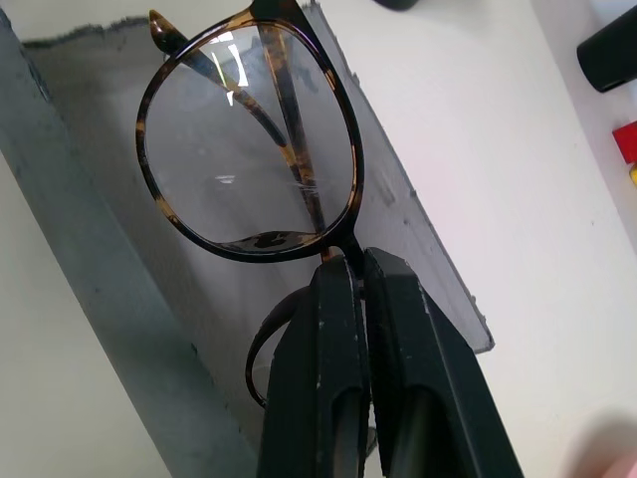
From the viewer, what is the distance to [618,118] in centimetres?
43.7

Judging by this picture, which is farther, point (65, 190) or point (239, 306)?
point (239, 306)

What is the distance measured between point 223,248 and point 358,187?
1.55 inches

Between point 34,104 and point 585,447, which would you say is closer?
point 34,104

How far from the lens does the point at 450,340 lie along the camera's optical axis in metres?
0.07

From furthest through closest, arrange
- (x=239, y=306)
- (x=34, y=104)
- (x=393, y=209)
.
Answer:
1. (x=393, y=209)
2. (x=239, y=306)
3. (x=34, y=104)

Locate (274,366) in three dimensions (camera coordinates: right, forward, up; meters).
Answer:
(-0.007, 0.064, -0.021)

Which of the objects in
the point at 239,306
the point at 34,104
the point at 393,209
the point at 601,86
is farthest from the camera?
the point at 601,86

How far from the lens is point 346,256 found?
0.10 meters

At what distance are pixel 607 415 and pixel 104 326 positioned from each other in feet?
0.98

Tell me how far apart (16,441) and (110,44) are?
0.399 feet

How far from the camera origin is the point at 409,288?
75 millimetres

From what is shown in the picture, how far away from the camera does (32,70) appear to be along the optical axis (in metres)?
0.09

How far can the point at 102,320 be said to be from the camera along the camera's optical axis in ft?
0.32

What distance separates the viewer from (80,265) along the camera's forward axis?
9.5 cm

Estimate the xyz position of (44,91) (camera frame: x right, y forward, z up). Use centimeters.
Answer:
(-6.4, 9.2, 3.5)

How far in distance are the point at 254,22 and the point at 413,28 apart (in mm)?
194

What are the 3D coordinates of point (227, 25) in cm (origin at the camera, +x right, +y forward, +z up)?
(-2.3, 10.4, 5.7)

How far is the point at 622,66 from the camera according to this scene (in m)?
0.40

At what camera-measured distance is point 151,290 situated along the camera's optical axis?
94mm

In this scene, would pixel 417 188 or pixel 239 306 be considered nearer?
pixel 239 306

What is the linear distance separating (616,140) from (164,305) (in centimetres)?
49.3
